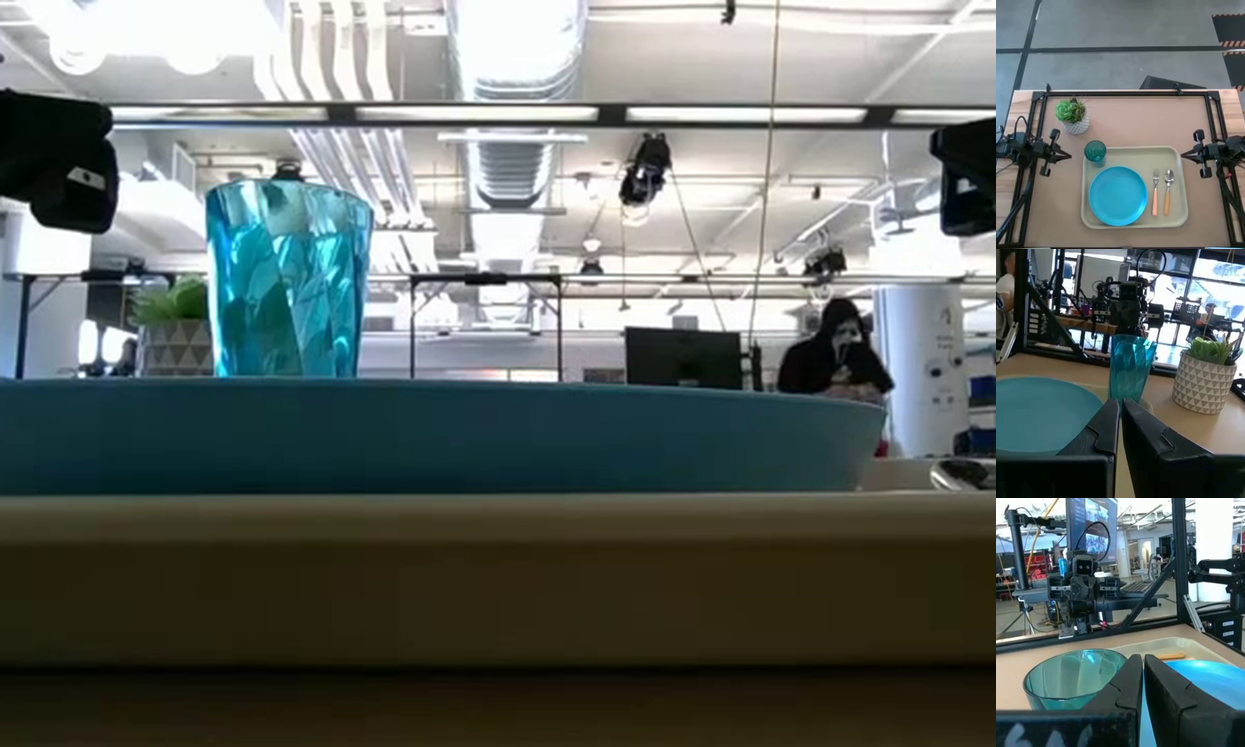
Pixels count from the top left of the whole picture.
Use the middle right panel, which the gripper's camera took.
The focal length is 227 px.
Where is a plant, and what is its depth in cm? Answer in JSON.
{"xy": [1206, 377], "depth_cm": 53.6}
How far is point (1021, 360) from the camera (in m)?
0.75
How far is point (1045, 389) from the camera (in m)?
0.51
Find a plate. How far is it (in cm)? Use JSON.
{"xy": [1024, 415], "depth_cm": 41.6}
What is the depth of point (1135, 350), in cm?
43.1
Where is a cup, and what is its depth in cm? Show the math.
Location: (1129, 368)
Edges: (1109, 367), (1150, 370)
Apparent size = sqrt((1150 - 1109)^2 + (370 - 367)^2) = 41 px
Physical size: about 8.3 cm
Distance = focal length * physical size / apparent size = 227 * 8.3 / 41 = 46.0 cm
